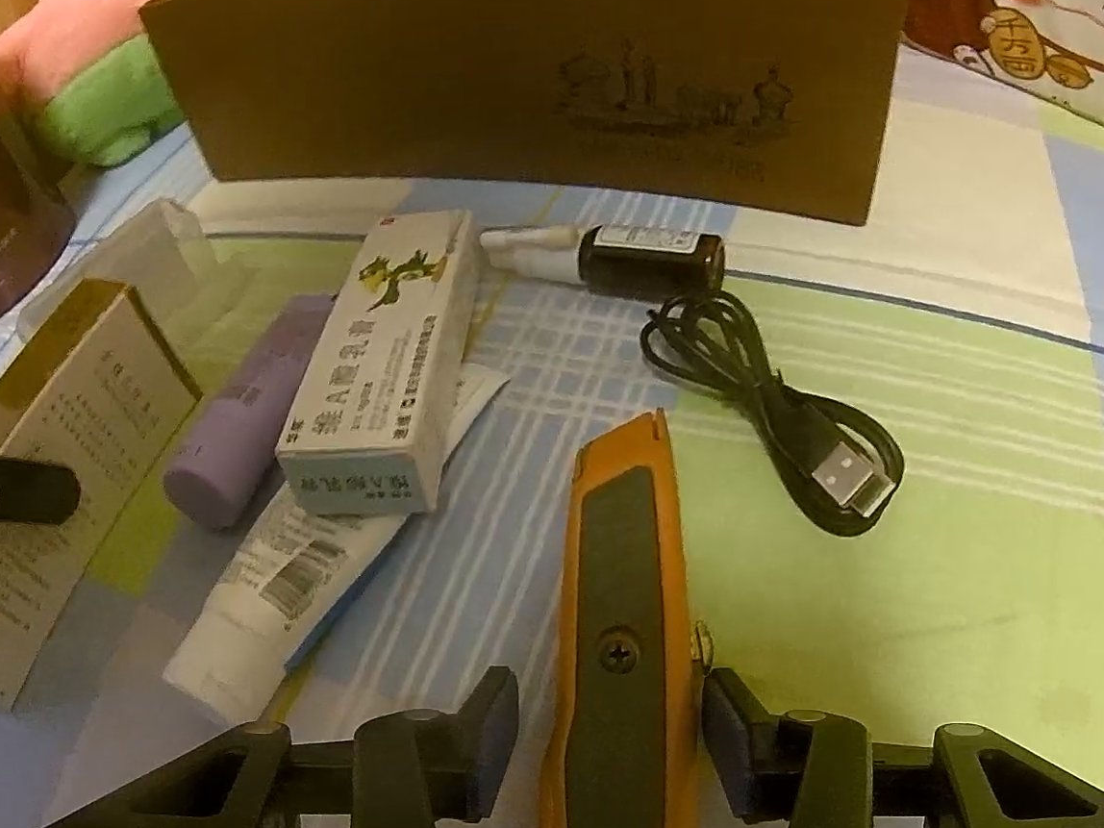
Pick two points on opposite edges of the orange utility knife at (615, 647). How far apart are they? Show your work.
Physical size ≈ 2.6 cm
Endpoints: (560, 646), (690, 650)
Size in pixels = √((690 − 560)² + (650 − 646)²) = 130 px
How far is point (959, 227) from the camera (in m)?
0.257
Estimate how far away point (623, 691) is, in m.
0.134
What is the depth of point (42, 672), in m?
0.184
